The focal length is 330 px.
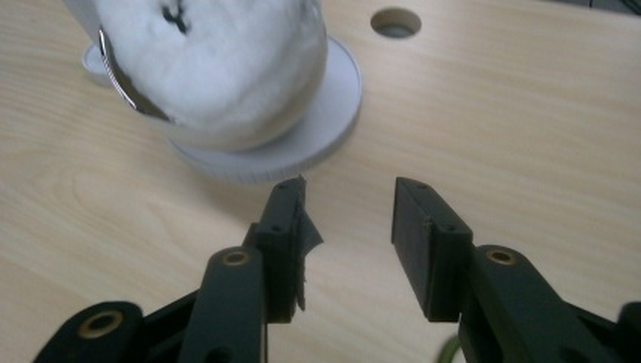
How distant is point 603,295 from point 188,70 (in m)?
0.266

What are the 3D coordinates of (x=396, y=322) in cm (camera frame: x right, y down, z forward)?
(4.5, 8.3, 19.3)

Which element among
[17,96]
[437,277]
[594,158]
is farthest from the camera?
[17,96]

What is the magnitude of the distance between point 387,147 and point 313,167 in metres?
0.059

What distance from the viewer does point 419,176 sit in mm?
238

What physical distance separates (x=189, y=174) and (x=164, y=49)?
104 millimetres

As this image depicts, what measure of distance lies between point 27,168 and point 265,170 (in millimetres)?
187

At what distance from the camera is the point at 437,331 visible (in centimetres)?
19.0

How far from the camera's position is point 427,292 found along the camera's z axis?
0.254 feet

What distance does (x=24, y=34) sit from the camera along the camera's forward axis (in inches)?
12.87

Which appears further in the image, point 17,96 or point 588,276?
point 17,96

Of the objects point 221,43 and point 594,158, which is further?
point 594,158

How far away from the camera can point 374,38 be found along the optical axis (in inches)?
12.17

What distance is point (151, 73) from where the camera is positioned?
0.546 ft

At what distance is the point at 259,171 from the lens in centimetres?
23.4

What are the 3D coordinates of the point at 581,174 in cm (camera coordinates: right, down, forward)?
(18.8, -0.5, 23.5)

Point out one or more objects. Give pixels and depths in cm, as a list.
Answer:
- plush [219,68]: 14.9 cm

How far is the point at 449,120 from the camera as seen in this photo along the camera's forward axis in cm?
26.1
